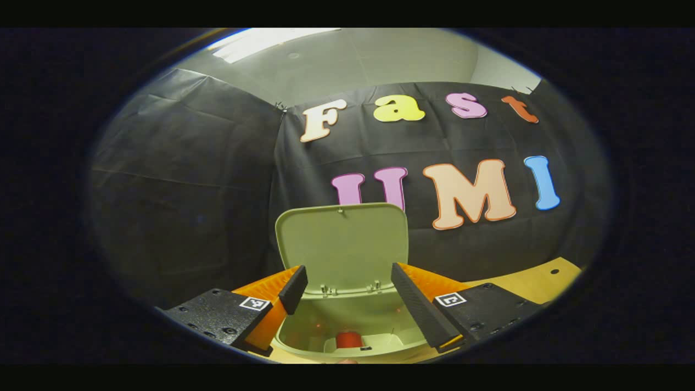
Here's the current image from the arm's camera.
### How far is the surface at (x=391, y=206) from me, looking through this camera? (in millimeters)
242 millimeters

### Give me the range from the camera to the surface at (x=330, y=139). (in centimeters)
79.1 centimeters

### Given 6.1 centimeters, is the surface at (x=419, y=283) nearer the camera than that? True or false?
False

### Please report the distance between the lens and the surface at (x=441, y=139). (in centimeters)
58.6 centimeters

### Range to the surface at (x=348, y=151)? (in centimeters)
73.3 centimeters

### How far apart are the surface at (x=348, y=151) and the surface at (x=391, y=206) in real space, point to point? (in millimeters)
548 millimeters

